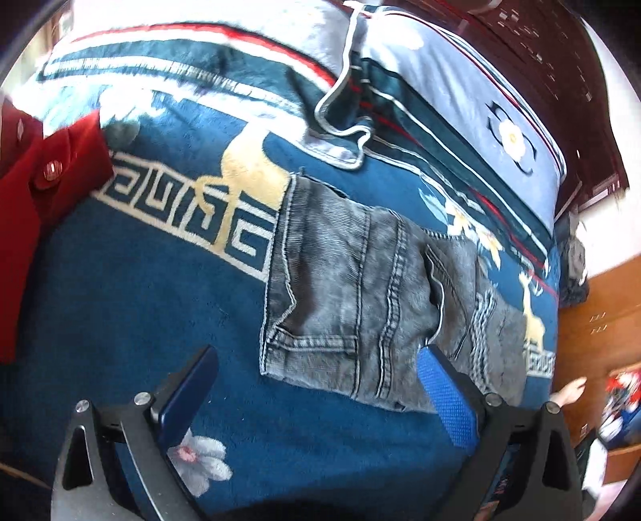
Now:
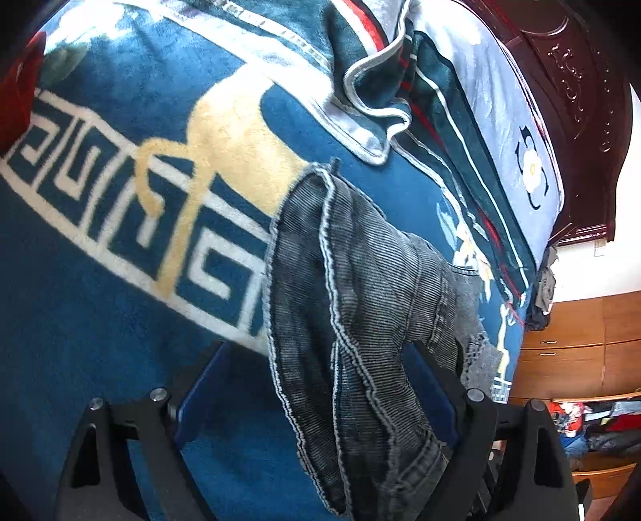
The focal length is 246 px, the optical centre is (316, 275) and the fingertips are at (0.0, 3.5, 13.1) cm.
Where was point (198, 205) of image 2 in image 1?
[234, 207]
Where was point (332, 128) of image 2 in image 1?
[312, 152]
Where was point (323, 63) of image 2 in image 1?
[296, 110]
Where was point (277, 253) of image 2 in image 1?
[277, 226]
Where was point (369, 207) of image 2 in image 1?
[326, 189]
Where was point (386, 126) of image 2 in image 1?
[356, 140]
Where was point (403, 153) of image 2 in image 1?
[377, 156]
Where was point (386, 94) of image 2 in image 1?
[349, 117]
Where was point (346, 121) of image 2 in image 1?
[323, 145]
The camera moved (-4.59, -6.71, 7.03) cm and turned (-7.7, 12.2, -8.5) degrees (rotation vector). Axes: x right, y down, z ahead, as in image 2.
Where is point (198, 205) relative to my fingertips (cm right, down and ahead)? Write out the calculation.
Match in image 1: (234, 207)
Lens distortion: large, but it mostly cancels out here
With the camera's turn undone = (234, 207) rotated by (7.7, -12.2, 8.5) degrees = (180, 143)
Shift in y = 143 - 205 = -62 px
Pixels from centre = 143 - 275 = -132 px
Depth = (focal length · move down - pixels from centre · move ahead) / shift = (246 · (-6.71) - (-132) · 7.03) / (-62) = (-1650.66 - (-927.96)) / (-62) = -722.7 / (-62) = 11.7 cm
Right of the camera ≈ -6.3 cm
Down from the camera ≈ -3.7 cm
Offset = (right, down, depth) - fingertips = (-6.3, -3.7, 11.7) - (0.0, 3.5, 13.1) = (-6.3, -7.2, -1.4) cm
Between the fingers? no
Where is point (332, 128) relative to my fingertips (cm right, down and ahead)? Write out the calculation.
Match in image 1: (312, 152)
Lens distortion: large, but it mostly cancels out here
With the camera's turn undone = (312, 152) rotated by (7.7, -12.2, 8.5) degrees = (279, 101)
Shift in x = 279 - 332 = -53 px
Pixels from centre = 279 - 316 = -37 px
Depth = (focal length · move right - pixels from centre · move ahead) / shift = (246 · (-4.59) - (-37) · 7.03) / (-53) = (-1129.14 - (-260.11)) / (-53) = -869.03 / (-53) = 16.4 cm
Right of the camera ≈ 1.2 cm
Down from the camera ≈ -11.2 cm
Offset = (right, down, depth) - fingertips = (1.2, -11.2, 16.4) - (0.0, 3.5, 13.1) = (1.2, -14.7, 3.3) cm
Between the fingers? no
